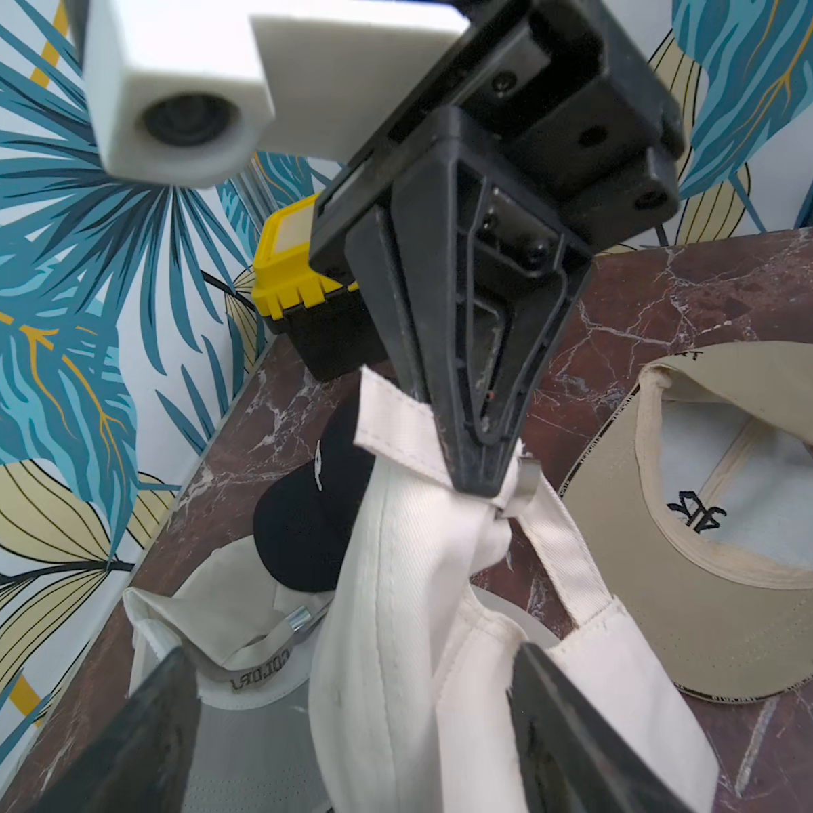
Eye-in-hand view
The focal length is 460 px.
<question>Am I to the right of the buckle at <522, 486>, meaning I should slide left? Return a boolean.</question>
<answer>false</answer>
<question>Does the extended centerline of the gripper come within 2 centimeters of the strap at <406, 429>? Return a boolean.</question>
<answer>false</answer>
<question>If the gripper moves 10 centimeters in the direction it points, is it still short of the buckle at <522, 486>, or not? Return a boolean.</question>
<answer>false</answer>
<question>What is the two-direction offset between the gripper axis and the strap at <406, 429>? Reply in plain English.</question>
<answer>The in-plane displacement from the gripper axis to the strap at <406, 429> amounts to 1.3 centimeters to the right and 3.3 centimeters up.</answer>
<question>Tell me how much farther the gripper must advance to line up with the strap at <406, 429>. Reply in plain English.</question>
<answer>Moving straight along its axis, the tool tip reaches the level of the strap at <406, 429> after 3.4 centimeters.</answer>
